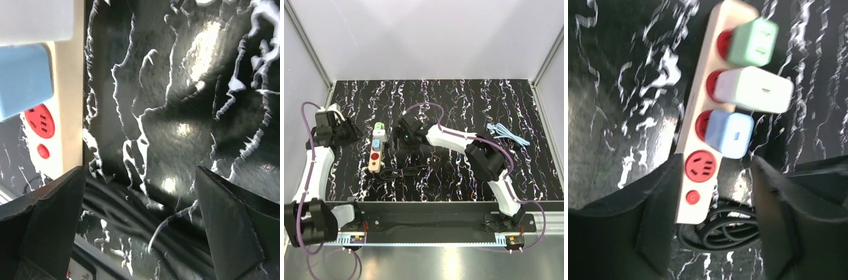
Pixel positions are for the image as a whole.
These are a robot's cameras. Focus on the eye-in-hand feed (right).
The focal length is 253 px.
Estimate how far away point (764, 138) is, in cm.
34.1
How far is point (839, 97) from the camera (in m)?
0.388
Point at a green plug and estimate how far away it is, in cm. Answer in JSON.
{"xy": [752, 40], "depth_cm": 22.9}
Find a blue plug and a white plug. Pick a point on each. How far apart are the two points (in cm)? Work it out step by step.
Blue plug: pixel (731, 133), depth ≈ 23.5 cm
White plug: pixel (754, 89), depth ≈ 22.2 cm
Offset across the image ≈ 4.5 cm
Depth offset = 23.5 - 22.2 = 1.3 cm
Distance = sqrt(offset across the image^2 + depth offset^2) = sqrt(4.5^2 + 1.3^2) = 4.7 cm
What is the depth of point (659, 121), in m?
0.281
